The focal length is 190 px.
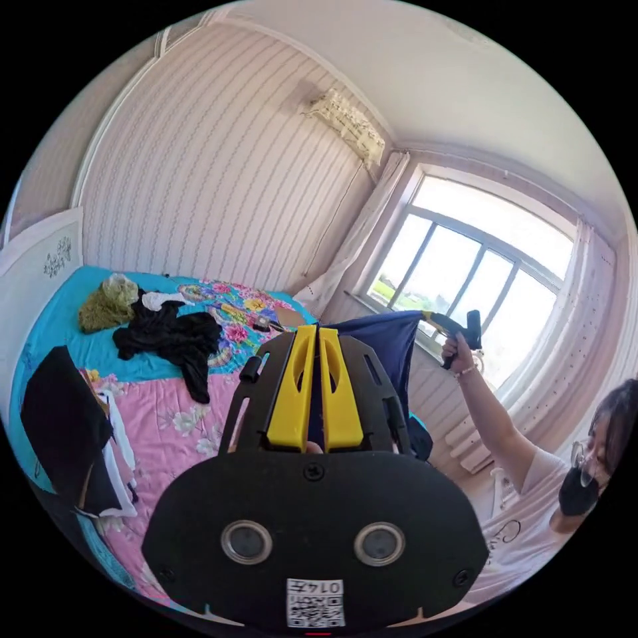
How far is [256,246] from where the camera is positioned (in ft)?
5.79

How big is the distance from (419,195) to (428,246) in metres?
0.76

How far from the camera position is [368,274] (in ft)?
7.89

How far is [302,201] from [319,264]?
2.860 ft

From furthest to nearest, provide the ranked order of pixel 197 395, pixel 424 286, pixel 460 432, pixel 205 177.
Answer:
pixel 424 286 > pixel 460 432 > pixel 205 177 > pixel 197 395

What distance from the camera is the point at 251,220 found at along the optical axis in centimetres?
156.9

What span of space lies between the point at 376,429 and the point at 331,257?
2.58 meters

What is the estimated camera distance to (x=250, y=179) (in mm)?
1295

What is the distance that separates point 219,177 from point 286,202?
2.337 ft

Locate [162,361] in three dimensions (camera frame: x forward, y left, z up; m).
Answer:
(0.701, 0.768, -0.174)

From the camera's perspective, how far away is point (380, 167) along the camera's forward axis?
1773mm

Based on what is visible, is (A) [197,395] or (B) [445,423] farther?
(B) [445,423]

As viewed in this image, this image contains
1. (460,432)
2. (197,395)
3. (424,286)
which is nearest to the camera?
(197,395)

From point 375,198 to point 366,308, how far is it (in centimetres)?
140.0

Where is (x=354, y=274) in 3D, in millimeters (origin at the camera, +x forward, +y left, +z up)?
(2363, -440, 667)

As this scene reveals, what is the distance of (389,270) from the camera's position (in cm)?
224.3

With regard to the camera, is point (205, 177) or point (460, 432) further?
point (460, 432)

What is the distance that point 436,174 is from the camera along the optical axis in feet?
5.34

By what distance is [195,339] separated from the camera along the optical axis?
86.0 cm

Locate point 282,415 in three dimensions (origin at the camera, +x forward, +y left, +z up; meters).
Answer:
(0.068, 0.015, -0.035)

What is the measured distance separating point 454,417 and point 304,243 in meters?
2.52

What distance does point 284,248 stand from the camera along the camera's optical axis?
198.0 cm

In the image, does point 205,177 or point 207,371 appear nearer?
point 207,371
